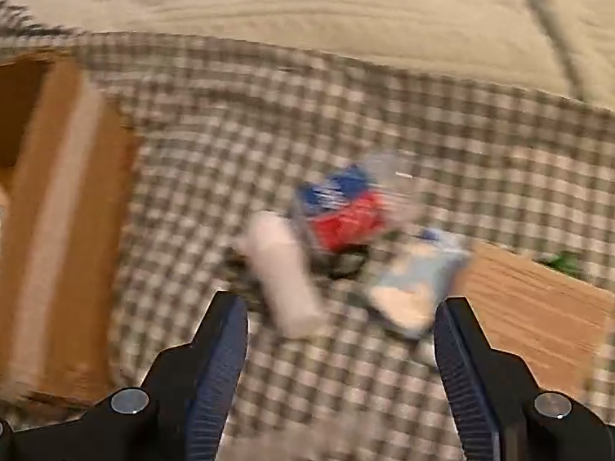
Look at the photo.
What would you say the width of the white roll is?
3.8 cm

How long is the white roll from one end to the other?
9.7 cm

